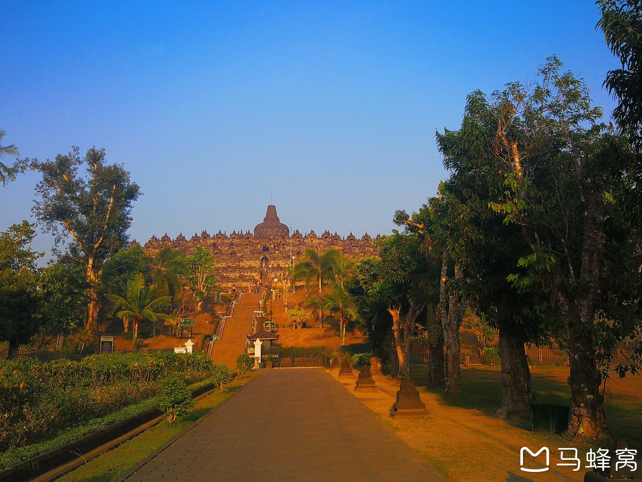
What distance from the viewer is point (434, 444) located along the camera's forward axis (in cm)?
836

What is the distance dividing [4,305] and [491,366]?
27.7 m

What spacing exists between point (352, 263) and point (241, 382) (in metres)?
20.3

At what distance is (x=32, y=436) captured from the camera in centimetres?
737

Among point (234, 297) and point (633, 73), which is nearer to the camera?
point (633, 73)

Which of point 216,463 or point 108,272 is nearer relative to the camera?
point 216,463

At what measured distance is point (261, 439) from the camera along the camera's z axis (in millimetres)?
8797

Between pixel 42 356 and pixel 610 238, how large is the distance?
27769 mm

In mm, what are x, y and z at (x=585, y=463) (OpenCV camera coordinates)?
(3871, 3248, 7000)

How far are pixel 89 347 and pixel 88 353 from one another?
310 cm

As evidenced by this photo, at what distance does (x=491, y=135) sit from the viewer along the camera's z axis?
10.9 meters

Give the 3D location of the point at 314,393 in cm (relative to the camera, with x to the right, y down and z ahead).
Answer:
(-23, 530, 1667)

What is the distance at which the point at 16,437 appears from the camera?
6.99 meters

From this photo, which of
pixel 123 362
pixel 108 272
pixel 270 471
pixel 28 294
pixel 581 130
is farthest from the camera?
pixel 108 272

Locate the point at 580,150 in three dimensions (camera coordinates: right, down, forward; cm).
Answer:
(474, -166, 875)

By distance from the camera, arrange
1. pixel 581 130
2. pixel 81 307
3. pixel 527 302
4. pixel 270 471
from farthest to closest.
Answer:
pixel 81 307, pixel 527 302, pixel 581 130, pixel 270 471

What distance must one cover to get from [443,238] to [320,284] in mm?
33926

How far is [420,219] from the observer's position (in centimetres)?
1850

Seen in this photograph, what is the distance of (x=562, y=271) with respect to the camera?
9078mm

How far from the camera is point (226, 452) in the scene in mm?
7695

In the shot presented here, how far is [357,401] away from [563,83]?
1007 centimetres

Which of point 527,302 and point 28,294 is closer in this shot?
point 527,302

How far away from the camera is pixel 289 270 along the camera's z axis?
193ft
